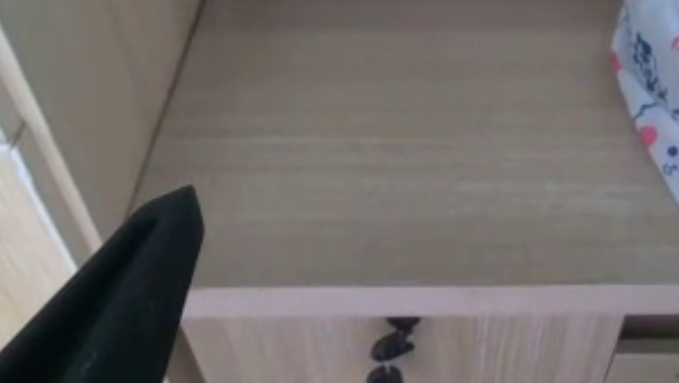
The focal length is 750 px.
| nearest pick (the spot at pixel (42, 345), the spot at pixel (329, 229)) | The spot at pixel (42, 345). |
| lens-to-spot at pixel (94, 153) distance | 450 millimeters. |
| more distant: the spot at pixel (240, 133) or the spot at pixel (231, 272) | The spot at pixel (240, 133). |
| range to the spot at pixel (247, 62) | 591 millimeters. |
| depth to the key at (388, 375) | 474 millimeters. |
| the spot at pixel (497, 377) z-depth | 519 millimeters. |
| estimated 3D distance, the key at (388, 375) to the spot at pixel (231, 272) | 120 millimeters. |
